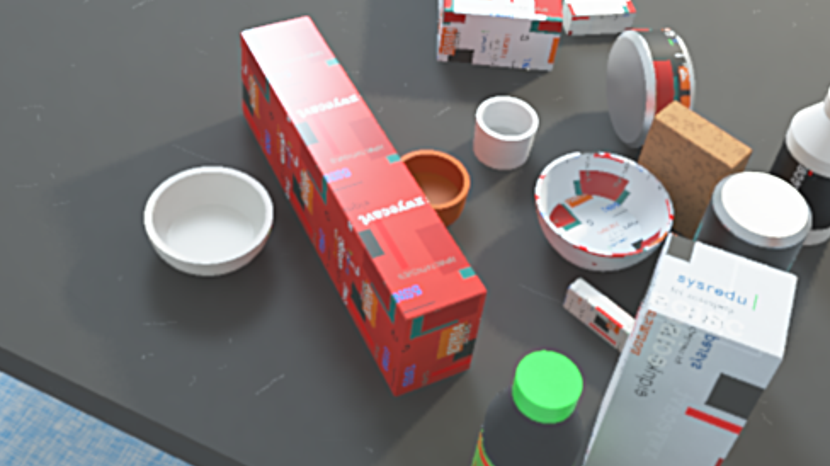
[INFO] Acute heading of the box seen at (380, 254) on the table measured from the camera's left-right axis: 63 deg
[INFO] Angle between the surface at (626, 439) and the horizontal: 90 deg
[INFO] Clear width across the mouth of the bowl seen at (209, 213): 7.3cm
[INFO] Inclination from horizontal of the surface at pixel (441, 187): 1 deg
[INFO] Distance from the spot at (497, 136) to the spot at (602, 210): 8.8cm
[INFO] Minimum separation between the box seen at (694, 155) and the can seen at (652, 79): 0.6cm
